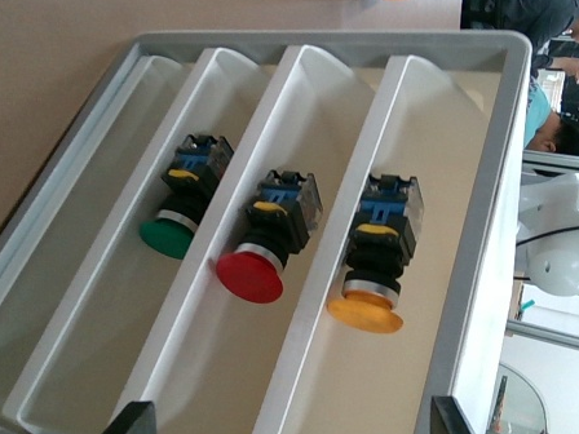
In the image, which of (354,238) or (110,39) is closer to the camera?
(354,238)

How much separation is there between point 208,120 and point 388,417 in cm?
22.3

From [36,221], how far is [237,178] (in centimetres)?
14.6

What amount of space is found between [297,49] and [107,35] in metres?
0.156

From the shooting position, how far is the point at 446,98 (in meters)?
0.283

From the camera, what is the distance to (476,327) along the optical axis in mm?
214

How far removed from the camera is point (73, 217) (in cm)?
33.4

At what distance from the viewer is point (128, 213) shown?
0.299m

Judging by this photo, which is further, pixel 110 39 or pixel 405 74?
pixel 110 39

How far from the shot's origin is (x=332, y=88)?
31.7 centimetres

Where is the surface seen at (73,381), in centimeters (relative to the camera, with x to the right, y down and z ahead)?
(-11.6, 8.9, 27.7)

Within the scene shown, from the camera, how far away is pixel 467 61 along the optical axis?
0.275 meters

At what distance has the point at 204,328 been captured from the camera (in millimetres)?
270

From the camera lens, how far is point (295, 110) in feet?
1.030

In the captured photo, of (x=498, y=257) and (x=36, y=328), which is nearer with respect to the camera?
(x=498, y=257)

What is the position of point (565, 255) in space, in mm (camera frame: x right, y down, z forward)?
(360, 50, 626)

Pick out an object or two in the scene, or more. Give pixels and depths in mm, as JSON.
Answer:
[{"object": "red-capped button", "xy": [255, 264], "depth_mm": 265}]

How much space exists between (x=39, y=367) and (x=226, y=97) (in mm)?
204
